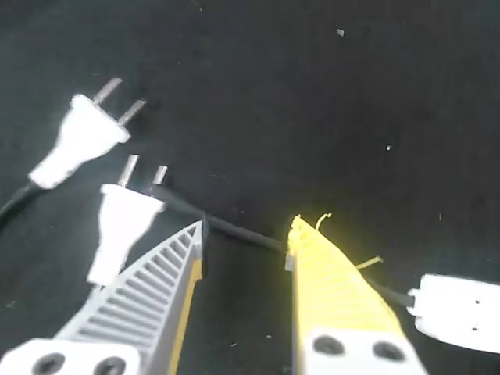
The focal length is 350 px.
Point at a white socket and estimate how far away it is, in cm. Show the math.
Pixel: (457, 308)
Opposite edges: (448, 343), (461, 277)
Size in pixels = √((461 − 448)² + (343 − 277)²) = 67 px
Real size ≈ 3.0 cm
Depth = focal length × real size / size in pixels = 350 × 3.0 / 67 = 15.7 cm
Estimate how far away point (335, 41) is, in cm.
19.3
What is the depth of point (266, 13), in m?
0.189
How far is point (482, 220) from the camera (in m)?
0.188
